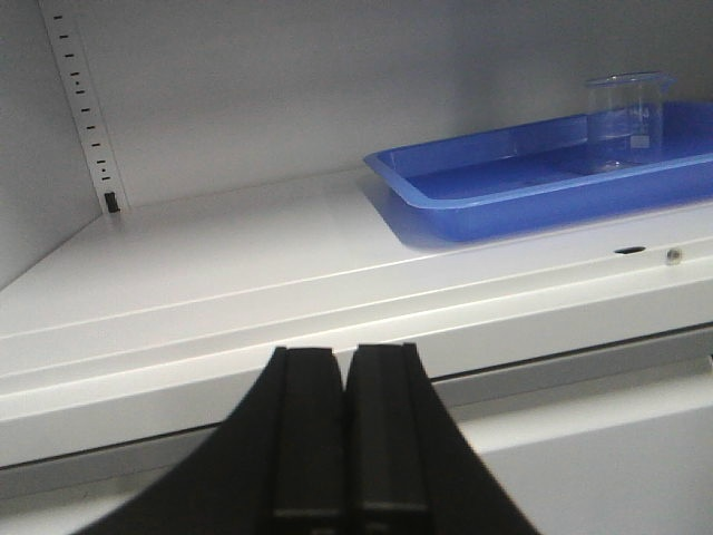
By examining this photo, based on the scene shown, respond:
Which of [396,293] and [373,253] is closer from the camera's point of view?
[396,293]

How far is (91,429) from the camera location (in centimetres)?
24.5

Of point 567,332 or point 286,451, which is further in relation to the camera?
point 567,332

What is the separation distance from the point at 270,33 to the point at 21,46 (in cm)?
24.4

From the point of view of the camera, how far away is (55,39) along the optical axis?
0.587 metres

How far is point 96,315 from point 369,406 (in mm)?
280

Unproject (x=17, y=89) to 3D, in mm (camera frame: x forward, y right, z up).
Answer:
(496, -292, 137)

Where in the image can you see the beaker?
(627, 119)

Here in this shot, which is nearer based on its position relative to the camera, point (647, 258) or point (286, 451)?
point (286, 451)

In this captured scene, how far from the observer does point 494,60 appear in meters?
0.656

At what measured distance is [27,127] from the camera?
0.500m

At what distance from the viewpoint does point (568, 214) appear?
0.336 meters

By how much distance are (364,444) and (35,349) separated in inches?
10.71

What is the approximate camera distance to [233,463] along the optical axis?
0.074m

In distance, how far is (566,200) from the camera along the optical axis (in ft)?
1.068

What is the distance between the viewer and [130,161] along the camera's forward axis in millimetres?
633

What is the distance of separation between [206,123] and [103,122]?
0.112 metres

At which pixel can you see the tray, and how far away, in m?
(502,205), 0.320 m

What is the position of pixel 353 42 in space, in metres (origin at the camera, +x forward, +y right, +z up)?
(0.630, 0.010, 0.228)
